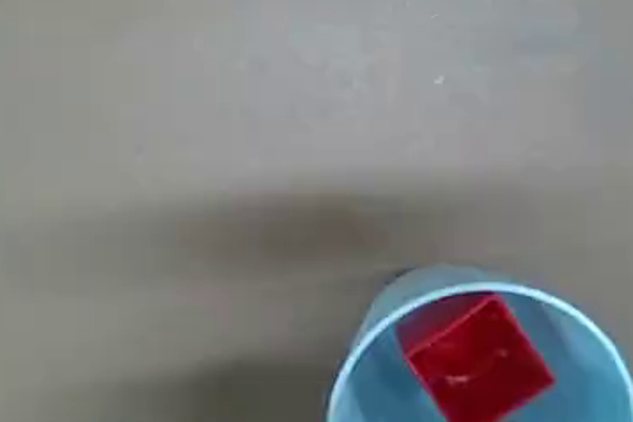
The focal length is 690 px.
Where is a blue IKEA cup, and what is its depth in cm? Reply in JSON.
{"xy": [573, 414], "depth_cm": 19.1}
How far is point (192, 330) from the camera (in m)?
0.246
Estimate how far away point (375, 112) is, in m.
0.237
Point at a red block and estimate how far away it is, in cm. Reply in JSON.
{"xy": [479, 359], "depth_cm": 19.3}
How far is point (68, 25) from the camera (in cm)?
23.3
